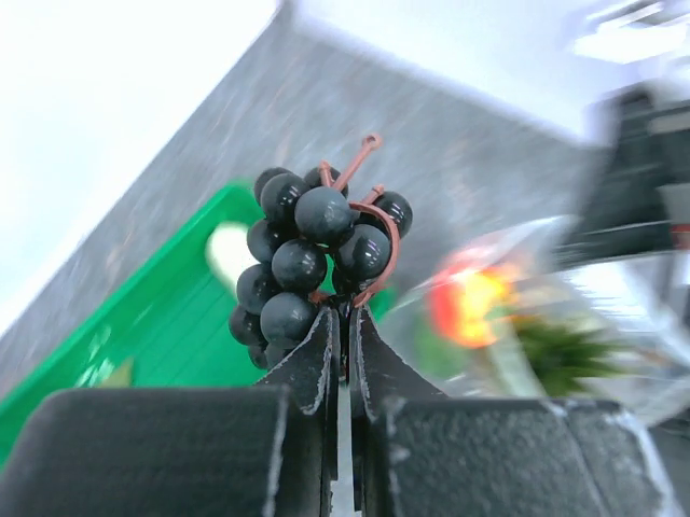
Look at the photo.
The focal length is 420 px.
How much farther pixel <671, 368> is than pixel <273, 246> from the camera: 149 millimeters.
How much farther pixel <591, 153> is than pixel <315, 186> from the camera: 493 millimeters.
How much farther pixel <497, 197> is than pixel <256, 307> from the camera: 456 millimeters.
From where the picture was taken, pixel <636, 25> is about 231 millimeters away.
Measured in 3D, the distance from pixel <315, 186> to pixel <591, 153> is 641 millimeters.
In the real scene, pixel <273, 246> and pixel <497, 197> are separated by 519 millimeters, point to point.
